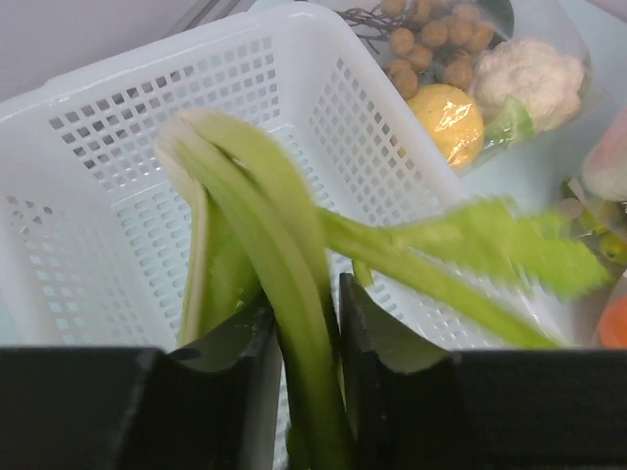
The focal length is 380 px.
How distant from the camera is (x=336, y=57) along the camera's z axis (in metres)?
0.282

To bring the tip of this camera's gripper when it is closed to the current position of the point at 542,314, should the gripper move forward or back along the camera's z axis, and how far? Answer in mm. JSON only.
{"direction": "forward", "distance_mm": 82}

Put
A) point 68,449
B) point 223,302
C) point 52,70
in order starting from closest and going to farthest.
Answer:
1. point 68,449
2. point 223,302
3. point 52,70

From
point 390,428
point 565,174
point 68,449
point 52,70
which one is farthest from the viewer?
point 565,174

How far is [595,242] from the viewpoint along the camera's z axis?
32.6 centimetres

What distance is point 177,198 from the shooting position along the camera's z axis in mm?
330

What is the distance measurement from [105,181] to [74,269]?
0.267 feet

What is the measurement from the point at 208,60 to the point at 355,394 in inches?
10.07

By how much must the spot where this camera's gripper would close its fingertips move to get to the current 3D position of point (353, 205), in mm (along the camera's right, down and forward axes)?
(36, -44, 185)

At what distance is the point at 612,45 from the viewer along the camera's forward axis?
0.442 m

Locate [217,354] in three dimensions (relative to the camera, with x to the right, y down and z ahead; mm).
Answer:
(-19, 24, 74)

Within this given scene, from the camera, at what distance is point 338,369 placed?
11.5 cm

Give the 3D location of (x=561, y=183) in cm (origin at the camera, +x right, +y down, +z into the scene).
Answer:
(24.9, -5.1, 37.8)

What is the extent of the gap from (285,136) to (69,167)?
0.581 ft

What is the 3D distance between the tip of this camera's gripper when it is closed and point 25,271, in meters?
0.167

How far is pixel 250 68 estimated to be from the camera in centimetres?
29.3

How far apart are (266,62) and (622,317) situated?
34.3cm

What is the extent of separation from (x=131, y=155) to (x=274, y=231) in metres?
0.237

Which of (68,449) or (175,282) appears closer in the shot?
(68,449)

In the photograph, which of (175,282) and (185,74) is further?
(175,282)

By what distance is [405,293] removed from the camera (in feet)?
1.065

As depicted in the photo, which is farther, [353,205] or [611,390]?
[353,205]

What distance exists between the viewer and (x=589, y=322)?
0.342 meters

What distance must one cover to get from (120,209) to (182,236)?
5.7cm

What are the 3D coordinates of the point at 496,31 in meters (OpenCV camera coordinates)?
(0.167, -0.186, 0.345)

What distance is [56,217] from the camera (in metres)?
0.259

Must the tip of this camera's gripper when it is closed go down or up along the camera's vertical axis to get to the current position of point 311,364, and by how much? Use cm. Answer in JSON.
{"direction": "down", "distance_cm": 1.9}
